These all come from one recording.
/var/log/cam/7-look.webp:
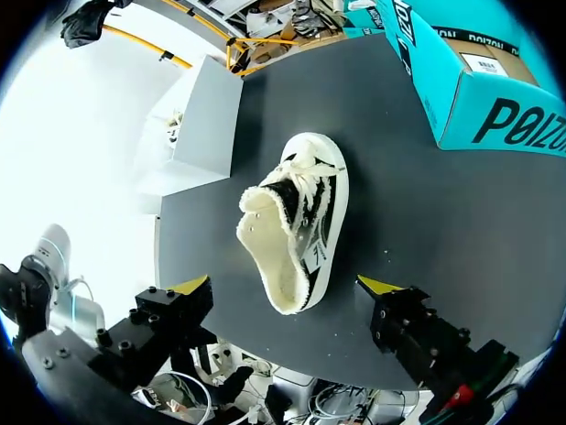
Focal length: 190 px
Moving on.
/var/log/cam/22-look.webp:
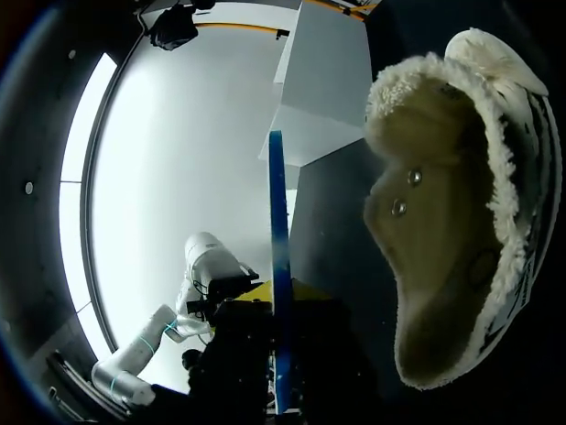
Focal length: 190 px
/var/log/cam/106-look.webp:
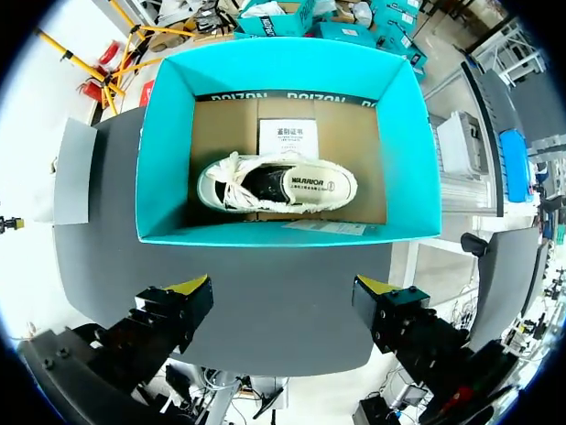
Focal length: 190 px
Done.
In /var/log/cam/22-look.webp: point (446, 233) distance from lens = 7.8 centimeters
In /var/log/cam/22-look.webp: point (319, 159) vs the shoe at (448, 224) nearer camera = the shoe at (448, 224)
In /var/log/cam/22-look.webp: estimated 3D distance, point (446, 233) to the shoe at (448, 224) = 0.6 centimeters
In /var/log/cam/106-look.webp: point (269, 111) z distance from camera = 34.4 centimeters
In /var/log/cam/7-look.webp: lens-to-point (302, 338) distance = 26.9 centimeters
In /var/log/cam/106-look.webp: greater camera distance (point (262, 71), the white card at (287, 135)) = the white card at (287, 135)
